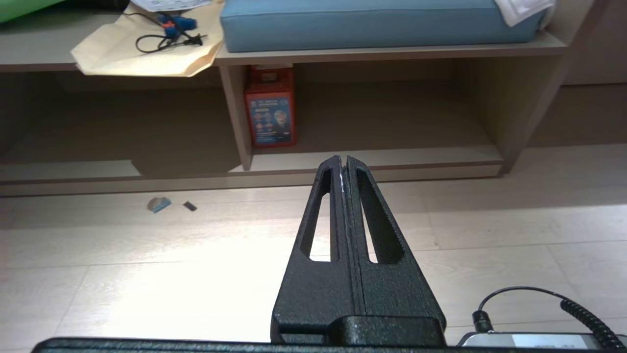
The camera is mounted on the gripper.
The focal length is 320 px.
> depth from camera for point 326,95
120.7 centimetres
> Distance from point 456,205 to point 578,291?
34.2 centimetres
> Along the viewing direction, how far away is point 133,27?
79.7 centimetres
> Tell me how far into the scene point 456,205 sits, measured from the camera.
94.5 centimetres
> Tell me the distance from the viewpoint to point 560,277.
78.5 centimetres
